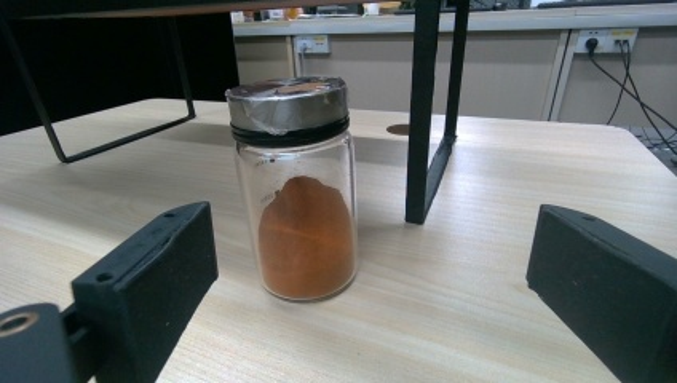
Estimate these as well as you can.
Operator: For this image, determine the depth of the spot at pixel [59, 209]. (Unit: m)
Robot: 0.330 metres
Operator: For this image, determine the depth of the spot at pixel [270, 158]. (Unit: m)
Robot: 0.174 metres
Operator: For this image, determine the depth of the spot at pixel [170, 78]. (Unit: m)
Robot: 1.365 metres
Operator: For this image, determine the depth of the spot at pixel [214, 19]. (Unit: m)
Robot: 1.409 metres
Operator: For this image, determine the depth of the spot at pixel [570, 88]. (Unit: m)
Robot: 1.364 metres
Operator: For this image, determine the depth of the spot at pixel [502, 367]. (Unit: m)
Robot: 0.169 metres
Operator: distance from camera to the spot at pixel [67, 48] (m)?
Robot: 1.055 metres
